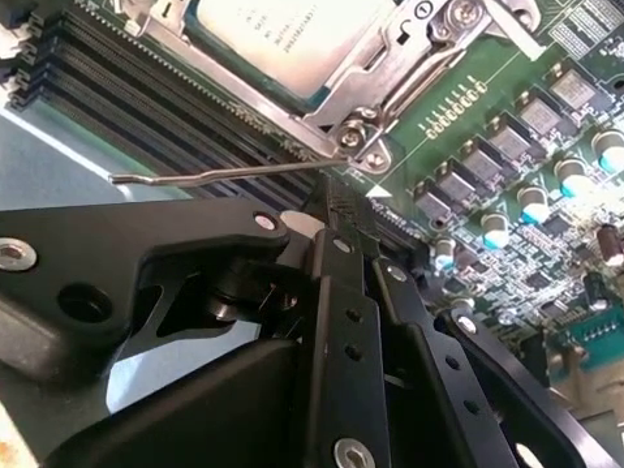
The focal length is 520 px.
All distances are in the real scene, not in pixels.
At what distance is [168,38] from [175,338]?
0.089m

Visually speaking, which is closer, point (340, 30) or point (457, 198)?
point (340, 30)

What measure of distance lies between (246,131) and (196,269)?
76 millimetres

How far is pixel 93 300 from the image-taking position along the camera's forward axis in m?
0.072

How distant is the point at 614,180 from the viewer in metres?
0.147

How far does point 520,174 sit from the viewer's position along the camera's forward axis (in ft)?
0.500

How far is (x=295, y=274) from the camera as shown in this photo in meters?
0.113

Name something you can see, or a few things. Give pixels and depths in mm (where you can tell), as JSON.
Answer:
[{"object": "silver cpu cover", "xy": [420, 31], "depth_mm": 125}, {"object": "thin wire locking lever", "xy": [229, 174]}]

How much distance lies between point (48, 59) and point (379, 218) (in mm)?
115

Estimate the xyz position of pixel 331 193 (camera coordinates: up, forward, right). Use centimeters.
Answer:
(1.2, 14.8, 0.6)

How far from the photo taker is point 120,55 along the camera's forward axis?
0.504 ft

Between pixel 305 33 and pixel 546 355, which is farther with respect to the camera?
pixel 546 355

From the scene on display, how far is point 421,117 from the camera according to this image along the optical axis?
14.7cm

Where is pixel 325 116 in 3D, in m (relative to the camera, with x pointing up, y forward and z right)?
(0.033, 0.146, 0.004)

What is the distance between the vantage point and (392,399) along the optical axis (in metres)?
0.089

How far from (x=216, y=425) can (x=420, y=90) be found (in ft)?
0.339

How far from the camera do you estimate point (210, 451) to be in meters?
0.063

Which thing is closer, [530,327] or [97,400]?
[97,400]
